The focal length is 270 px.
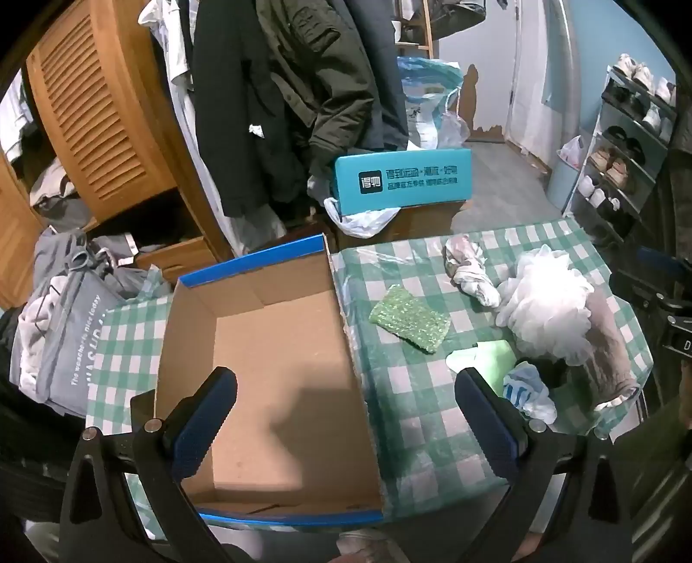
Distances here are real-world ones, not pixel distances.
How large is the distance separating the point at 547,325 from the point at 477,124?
177.5cm

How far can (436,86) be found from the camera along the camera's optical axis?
1.520 ft

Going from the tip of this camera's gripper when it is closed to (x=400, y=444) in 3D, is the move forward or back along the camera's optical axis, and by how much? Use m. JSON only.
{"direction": "forward", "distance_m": 0.136}

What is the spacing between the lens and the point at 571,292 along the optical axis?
0.258m

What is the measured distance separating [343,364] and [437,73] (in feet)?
2.083

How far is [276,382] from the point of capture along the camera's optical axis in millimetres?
342

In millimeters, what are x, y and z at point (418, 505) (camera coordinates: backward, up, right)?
(-216, -237, 82)

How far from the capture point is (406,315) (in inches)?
14.40

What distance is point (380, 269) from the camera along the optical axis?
1.379 feet

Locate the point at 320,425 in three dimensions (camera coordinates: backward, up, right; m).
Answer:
(-0.300, -0.166, -0.030)

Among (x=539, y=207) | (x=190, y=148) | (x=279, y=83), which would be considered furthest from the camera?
(x=539, y=207)

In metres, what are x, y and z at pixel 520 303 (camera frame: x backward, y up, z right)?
(-0.302, -0.015, 0.237)

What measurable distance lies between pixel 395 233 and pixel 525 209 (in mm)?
887

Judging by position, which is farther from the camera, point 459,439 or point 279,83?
point 279,83

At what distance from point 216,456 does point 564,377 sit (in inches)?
19.00

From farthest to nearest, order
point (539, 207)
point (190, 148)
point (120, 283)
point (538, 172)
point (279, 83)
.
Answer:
point (538, 172) > point (539, 207) > point (120, 283) > point (190, 148) > point (279, 83)

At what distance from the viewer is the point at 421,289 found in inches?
15.89

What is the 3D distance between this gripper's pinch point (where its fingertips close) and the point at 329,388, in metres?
0.219

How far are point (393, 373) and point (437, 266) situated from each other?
0.200m

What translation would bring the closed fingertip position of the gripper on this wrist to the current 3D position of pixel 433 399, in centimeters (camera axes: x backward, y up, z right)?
(-17.3, -10.0, 11.3)

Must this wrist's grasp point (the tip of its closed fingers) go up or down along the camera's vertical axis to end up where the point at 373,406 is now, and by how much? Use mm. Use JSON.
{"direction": "down", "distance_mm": 102}

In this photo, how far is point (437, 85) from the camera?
458 mm

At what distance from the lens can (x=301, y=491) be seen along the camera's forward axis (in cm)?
24.8

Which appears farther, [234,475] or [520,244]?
[520,244]

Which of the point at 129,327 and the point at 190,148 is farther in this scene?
the point at 190,148

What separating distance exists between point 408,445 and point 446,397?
8.2 cm

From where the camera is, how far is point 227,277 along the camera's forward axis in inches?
13.66
